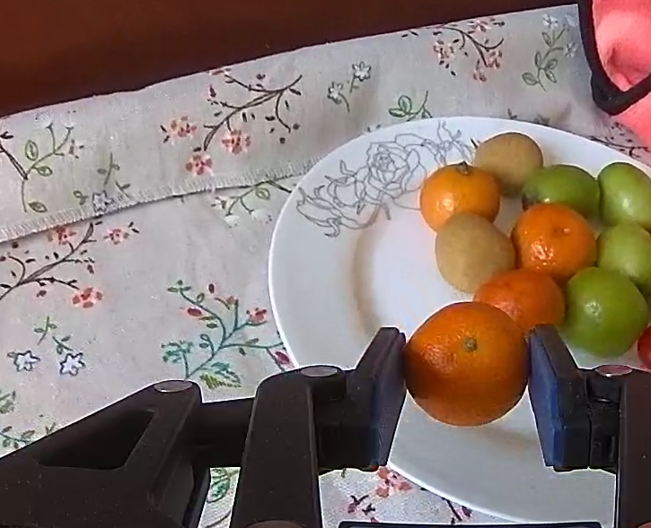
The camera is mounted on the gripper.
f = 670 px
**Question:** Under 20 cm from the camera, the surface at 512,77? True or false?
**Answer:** False

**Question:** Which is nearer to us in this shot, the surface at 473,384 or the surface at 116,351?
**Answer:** The surface at 473,384

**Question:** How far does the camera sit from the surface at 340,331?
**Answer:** Around 22 cm

